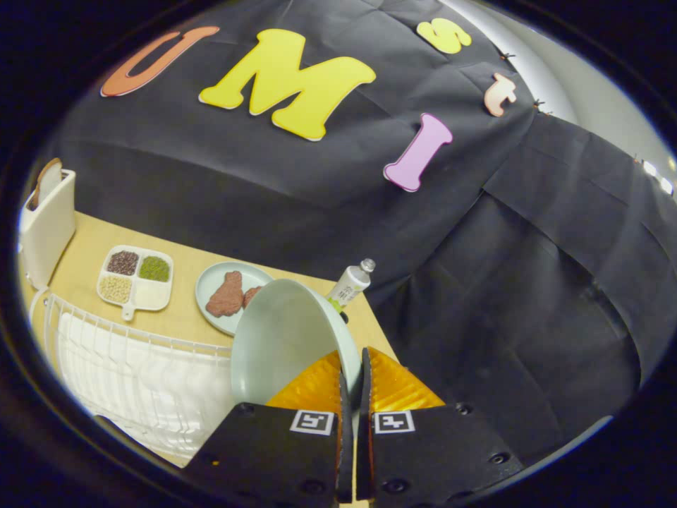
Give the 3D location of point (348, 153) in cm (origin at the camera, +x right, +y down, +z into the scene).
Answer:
(2.2, -30.2, 54.2)

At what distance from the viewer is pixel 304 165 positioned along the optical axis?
526 millimetres

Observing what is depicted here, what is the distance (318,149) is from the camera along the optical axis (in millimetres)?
508

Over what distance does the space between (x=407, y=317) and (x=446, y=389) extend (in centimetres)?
43.6

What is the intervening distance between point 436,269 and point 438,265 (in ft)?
0.065

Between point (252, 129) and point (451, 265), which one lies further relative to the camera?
point (451, 265)

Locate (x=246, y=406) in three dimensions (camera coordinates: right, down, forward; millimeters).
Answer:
(-39, 68, 64)

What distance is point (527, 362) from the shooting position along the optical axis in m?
0.501

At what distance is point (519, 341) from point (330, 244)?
79.7 cm

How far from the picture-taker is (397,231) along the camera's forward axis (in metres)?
0.785

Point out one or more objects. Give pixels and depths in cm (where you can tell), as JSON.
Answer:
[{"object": "white wire dish rack", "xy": [132, 375]}, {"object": "pale green plate", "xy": [285, 338]}, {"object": "wooden table", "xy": [181, 321], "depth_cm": 32.5}, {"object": "small bottle", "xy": [352, 281], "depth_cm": 44.7}]

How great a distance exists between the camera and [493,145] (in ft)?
2.129

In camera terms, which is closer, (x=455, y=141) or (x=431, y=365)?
(x=455, y=141)

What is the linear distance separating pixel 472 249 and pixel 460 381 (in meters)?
0.637

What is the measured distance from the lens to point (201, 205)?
484mm

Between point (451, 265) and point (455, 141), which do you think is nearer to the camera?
point (455, 141)

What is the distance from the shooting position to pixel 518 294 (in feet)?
2.031

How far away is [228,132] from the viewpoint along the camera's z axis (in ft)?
1.290
